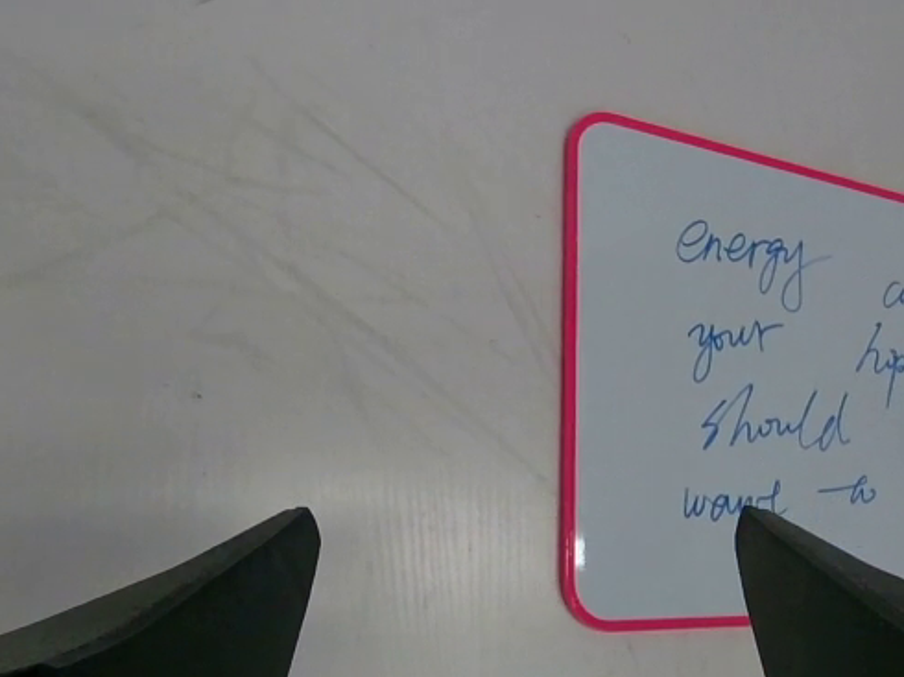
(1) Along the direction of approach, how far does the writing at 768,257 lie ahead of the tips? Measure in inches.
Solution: 10.8 in.
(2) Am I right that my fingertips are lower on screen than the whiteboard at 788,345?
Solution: Yes.
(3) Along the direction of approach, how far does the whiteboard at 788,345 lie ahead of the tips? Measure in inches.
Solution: 9.1 in.
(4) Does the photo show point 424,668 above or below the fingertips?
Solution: Below.
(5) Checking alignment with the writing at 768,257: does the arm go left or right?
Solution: Right.
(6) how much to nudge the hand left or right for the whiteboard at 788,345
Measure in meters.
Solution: 0.153 m right.
